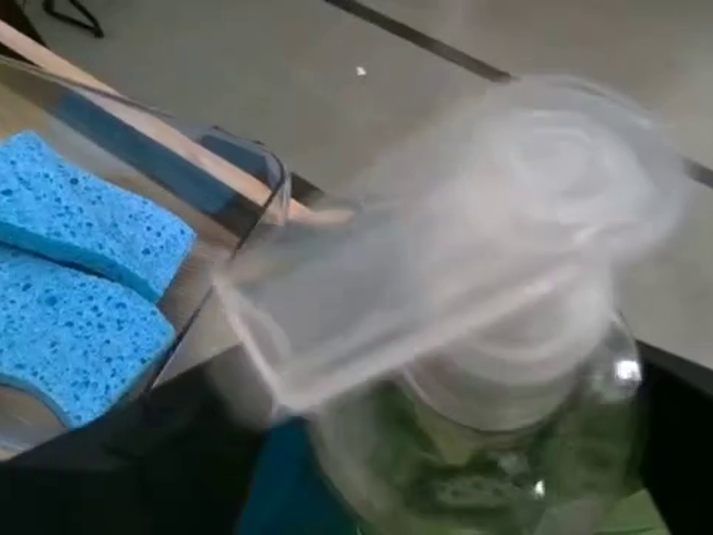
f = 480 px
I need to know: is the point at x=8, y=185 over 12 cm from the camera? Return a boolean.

True

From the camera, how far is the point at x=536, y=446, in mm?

Depth: 89 mm.

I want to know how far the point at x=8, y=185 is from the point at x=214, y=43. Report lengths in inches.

Looks like 65.5 in.

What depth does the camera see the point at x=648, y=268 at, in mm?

It's roughly 1166 mm from the lens.

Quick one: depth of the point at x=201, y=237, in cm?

That's 31.9 cm.

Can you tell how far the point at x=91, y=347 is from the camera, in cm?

Depth: 22.9 cm.

